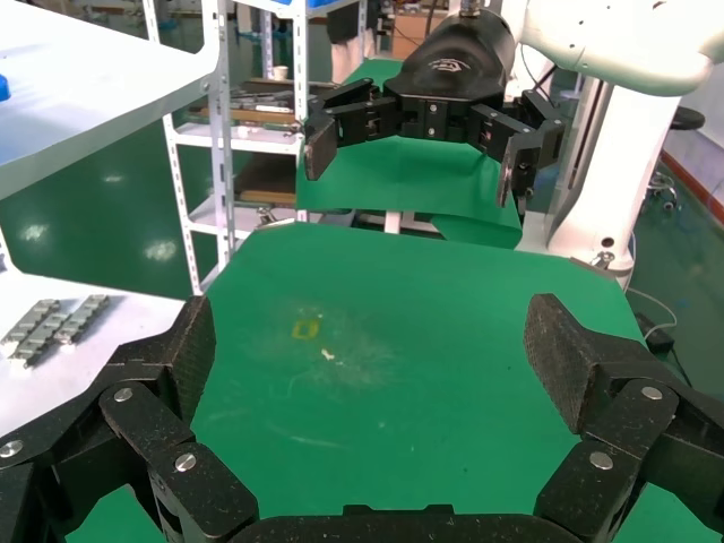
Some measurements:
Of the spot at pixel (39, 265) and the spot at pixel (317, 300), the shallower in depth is the spot at pixel (317, 300).
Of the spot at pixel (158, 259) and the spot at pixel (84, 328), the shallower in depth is the spot at pixel (84, 328).
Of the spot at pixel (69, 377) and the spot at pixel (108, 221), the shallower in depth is the spot at pixel (69, 377).
